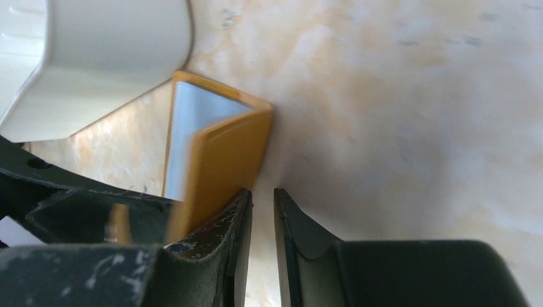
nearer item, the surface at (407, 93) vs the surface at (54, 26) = The surface at (407, 93).
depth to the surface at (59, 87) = 16.8 cm.
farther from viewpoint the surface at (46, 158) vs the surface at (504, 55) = The surface at (46, 158).
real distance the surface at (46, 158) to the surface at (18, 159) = 45.1 cm.
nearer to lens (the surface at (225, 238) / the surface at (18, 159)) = The surface at (225, 238).
